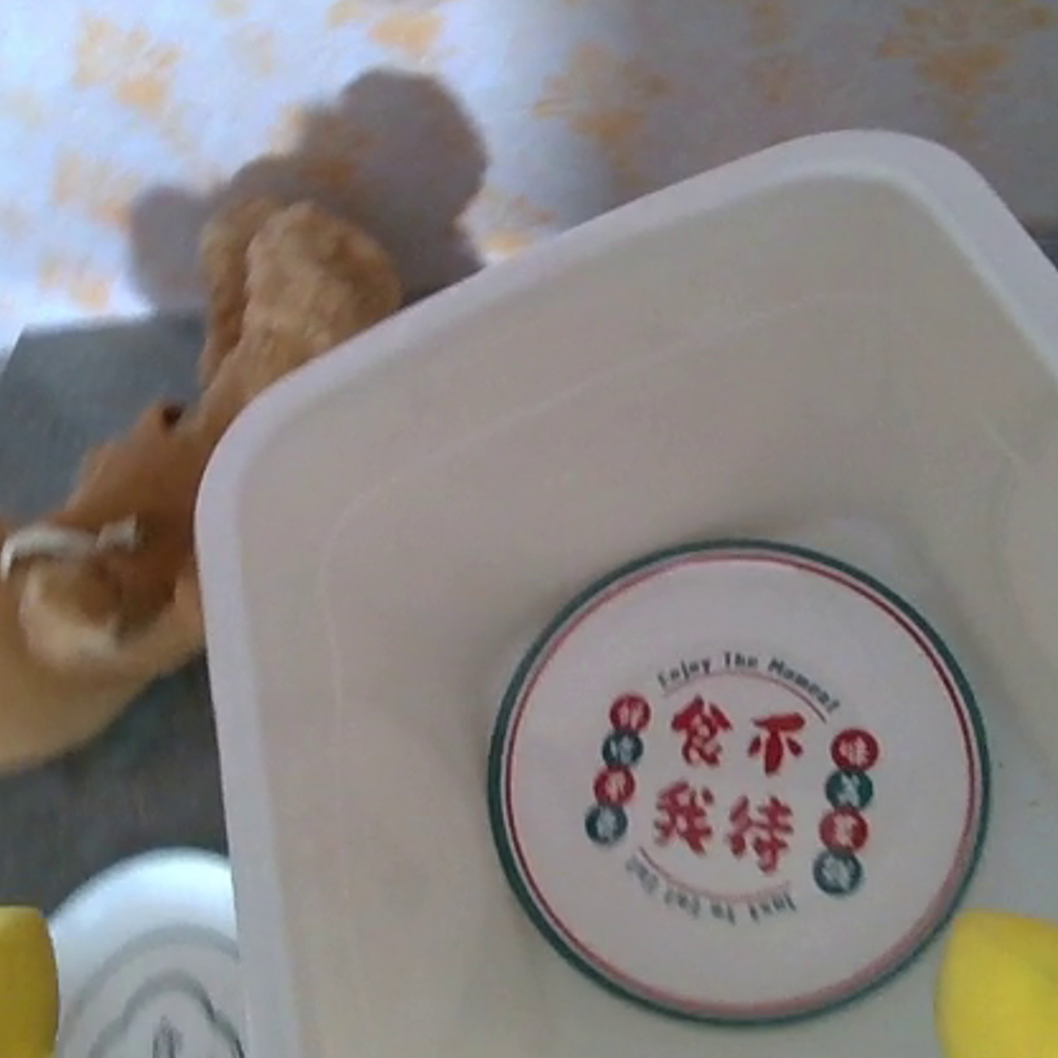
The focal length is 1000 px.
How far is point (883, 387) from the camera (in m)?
0.327
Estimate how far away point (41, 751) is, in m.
0.468
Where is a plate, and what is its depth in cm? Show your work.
Position in the image: (743, 751)
Edges: (489, 783), (988, 783)
Size in pixels = 988 − 489 = 499 px
True size ≈ 17.8 cm
Distance = focal length × true size / size in pixels = 1000 × 17.8 / 499 = 35.7 cm
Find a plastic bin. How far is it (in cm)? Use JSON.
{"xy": [817, 344], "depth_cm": 32.2}
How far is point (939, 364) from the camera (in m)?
0.291
